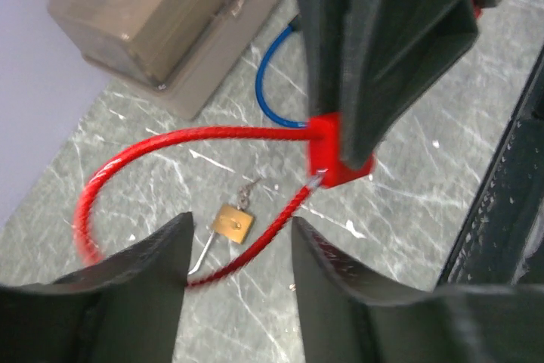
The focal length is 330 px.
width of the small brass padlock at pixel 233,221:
5.6 centimeters
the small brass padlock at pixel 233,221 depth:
50.1 centimeters
